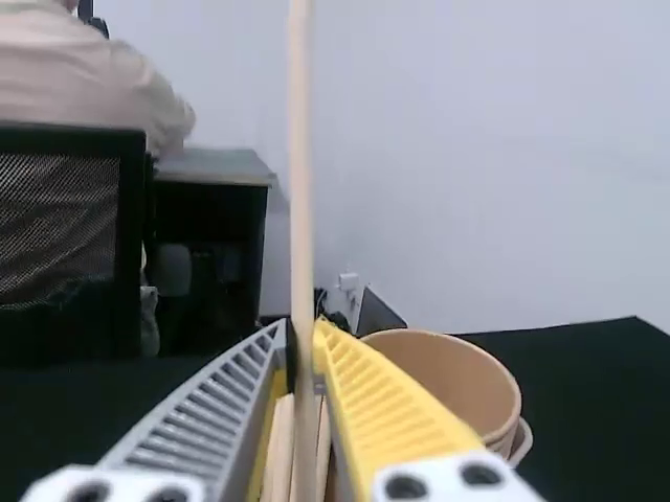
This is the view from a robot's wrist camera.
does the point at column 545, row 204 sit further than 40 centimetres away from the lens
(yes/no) yes
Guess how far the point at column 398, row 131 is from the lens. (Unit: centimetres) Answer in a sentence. The camera is separated from the point at column 398, row 131 by 119.0 centimetres.
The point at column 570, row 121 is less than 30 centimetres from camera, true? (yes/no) no
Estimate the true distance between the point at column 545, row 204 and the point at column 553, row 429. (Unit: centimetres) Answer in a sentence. distance from the point at column 545, row 204 to the point at column 553, row 429 is roughly 46.9 centimetres
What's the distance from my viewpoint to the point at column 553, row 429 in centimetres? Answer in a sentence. The point at column 553, row 429 has a depth from the camera of 42.6 centimetres.
